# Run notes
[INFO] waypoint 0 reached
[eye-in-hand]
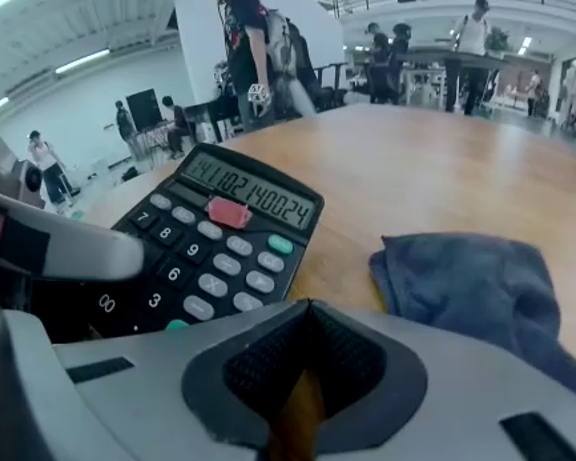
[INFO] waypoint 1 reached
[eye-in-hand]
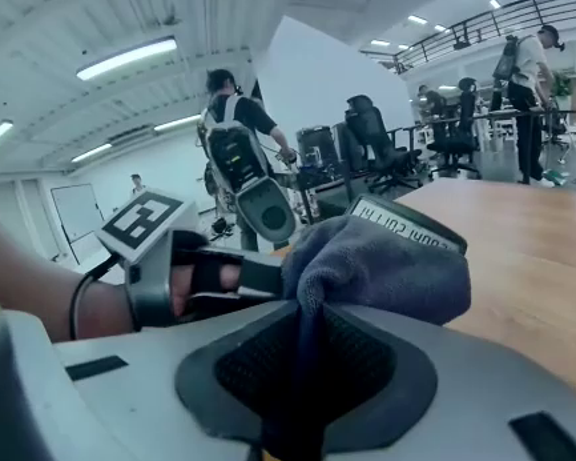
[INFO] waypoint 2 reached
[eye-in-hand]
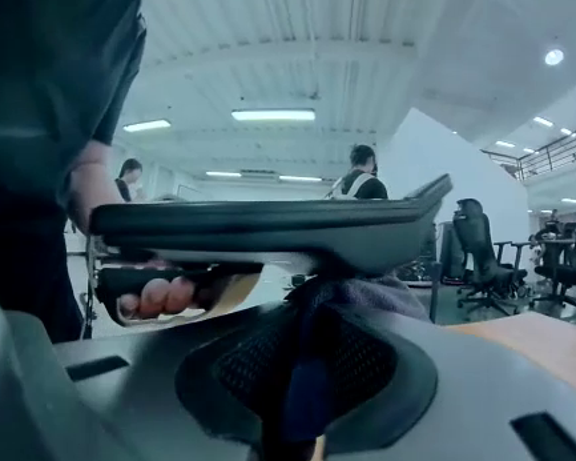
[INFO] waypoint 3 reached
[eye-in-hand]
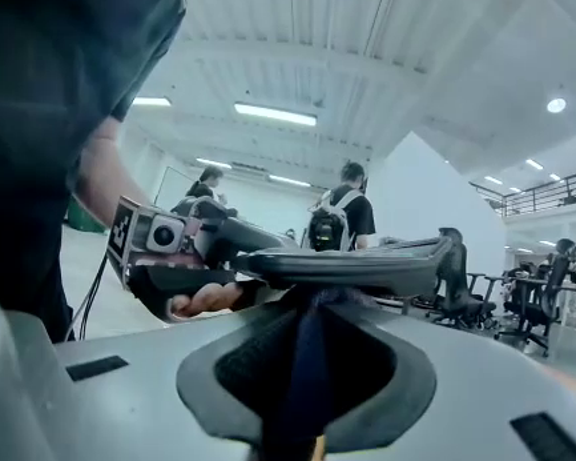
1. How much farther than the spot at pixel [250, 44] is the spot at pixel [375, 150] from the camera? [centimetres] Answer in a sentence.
The depth of the spot at pixel [375, 150] minus the depth of the spot at pixel [250, 44] comes out to 146.8 centimeters.
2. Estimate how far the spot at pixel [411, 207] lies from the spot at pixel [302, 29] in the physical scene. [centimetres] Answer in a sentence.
The estimated distance from the spot at pixel [411, 207] to the spot at pixel [302, 29] is 311.7 centimeters.
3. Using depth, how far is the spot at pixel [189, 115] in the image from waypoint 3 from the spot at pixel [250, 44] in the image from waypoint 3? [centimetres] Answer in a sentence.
The distance separating the spot at pixel [189, 115] in the image from waypoint 3 and the spot at pixel [250, 44] in the image from waypoint 3 is roughly 255.6 centimeters.
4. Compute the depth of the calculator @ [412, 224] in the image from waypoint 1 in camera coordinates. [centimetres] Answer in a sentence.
The camera sees the calculator @ [412, 224] in the image from waypoint 1 at a depth of 16.2 centimeters.
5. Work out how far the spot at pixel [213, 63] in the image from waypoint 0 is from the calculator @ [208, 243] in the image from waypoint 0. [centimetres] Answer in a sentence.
Taking depth into account, the spot at pixel [213, 63] in the image from waypoint 0 and the calculator @ [208, 243] in the image from waypoint 0 are 328.7 centimeters apart.
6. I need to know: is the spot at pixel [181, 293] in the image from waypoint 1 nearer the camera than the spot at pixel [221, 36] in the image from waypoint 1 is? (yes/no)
yes
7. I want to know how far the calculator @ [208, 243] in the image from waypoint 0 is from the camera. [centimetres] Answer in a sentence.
The estimated depth of the calculator @ [208, 243] in the image from waypoint 0 from the camera is 11.8 centimeters.
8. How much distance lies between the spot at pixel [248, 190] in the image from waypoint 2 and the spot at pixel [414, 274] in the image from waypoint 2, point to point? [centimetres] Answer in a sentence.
Taking depth into account, the spot at pixel [248, 190] in the image from waypoint 2 and the spot at pixel [414, 274] in the image from waypoint 2 are 491.8 centimeters apart.
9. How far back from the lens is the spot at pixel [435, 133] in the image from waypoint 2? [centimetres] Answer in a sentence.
The camera is separated from the spot at pixel [435, 133] in the image from waypoint 2 by 294.3 centimeters.
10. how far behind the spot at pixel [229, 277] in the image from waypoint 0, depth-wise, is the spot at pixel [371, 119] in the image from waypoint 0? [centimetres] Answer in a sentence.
The camera's distance to the spot at pixel [371, 119] in the image from waypoint 0 is greater than its distance to the spot at pixel [229, 277] in the image from waypoint 0 by 37.7 centimeters.
